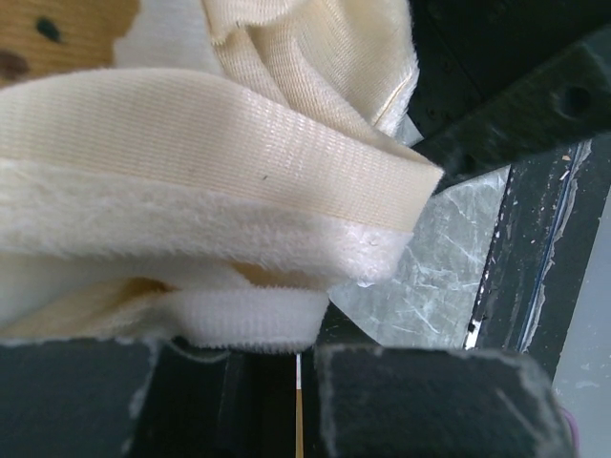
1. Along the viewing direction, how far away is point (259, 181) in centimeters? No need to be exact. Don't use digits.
Six centimetres
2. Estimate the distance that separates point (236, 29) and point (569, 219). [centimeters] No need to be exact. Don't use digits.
Thirty-eight centimetres
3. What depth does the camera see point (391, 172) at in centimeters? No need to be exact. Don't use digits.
Seven centimetres
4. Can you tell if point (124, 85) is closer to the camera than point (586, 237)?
Yes
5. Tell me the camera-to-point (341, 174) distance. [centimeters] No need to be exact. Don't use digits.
Seven centimetres
